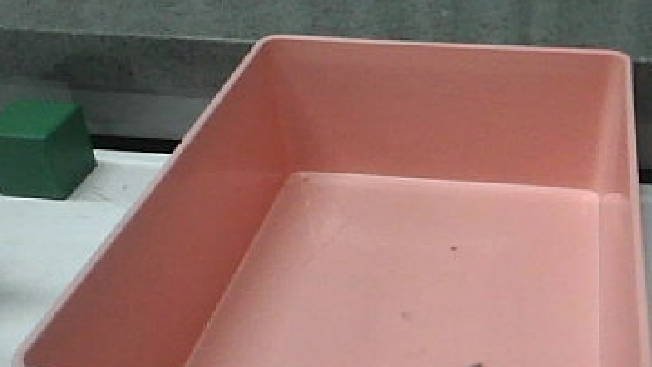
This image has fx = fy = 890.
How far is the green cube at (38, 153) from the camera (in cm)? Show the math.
Physical size: about 6.6 cm
Edges: (38, 100), (38, 197)
Size in the image = 197 - 100 = 97 px
Distance from the camera = focal length * physical size / size in the image = 890 * 6.6 / 97 = 60.6 cm
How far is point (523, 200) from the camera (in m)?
0.596
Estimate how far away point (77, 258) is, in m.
0.556
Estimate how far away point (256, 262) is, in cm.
54.1
